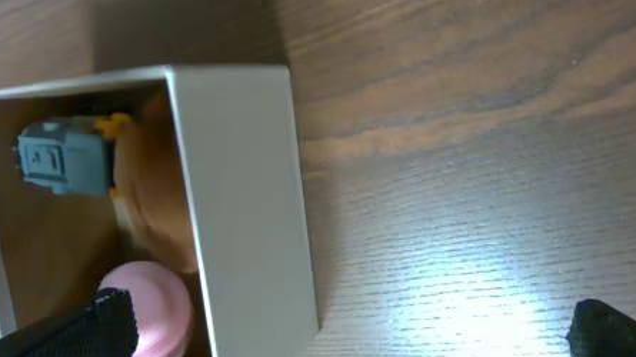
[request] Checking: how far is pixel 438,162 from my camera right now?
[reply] approximately 26.5 cm
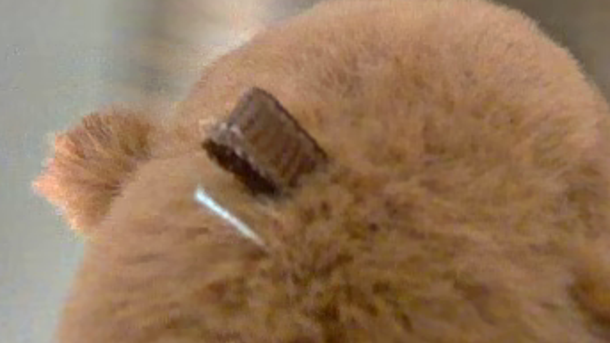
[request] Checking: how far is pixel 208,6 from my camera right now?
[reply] approximately 19.1 cm
